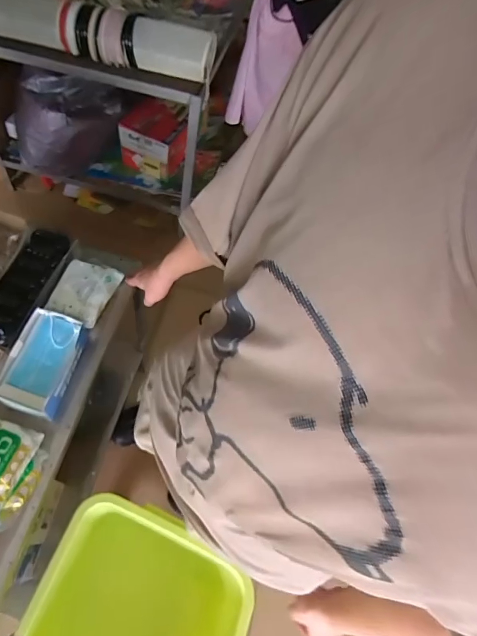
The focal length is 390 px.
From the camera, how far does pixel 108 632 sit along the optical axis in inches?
40.32

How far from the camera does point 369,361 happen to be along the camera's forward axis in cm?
24.2

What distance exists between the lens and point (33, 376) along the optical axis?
26.30 inches

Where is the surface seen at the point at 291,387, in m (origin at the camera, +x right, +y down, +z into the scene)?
(0.033, 0.047, 0.301)

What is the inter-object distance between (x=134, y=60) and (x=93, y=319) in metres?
0.960

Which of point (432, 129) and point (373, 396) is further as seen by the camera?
point (373, 396)

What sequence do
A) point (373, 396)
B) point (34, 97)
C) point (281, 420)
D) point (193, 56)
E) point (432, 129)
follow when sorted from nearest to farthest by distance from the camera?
1. point (432, 129)
2. point (373, 396)
3. point (281, 420)
4. point (193, 56)
5. point (34, 97)

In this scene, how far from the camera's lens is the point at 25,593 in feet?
3.223

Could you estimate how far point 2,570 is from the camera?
58.6 cm

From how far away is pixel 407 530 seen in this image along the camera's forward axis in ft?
0.839

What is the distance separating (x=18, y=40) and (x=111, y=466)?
1.554 meters

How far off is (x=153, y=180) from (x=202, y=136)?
0.415 m

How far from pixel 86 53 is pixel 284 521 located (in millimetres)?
1439

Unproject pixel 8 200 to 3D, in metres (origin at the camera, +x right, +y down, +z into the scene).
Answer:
(-1.256, -0.647, 1.861)

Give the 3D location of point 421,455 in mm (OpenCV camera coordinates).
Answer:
(91, 69, 232)

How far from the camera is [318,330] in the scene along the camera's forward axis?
0.260 m

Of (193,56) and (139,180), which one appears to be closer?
(193,56)

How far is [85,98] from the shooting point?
149.8cm

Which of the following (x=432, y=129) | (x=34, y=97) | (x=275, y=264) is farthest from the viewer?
(x=34, y=97)

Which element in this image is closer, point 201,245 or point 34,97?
point 201,245

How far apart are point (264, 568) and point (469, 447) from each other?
0.477m

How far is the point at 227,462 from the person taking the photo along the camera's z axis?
38.1cm

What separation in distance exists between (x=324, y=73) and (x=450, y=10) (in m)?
0.071
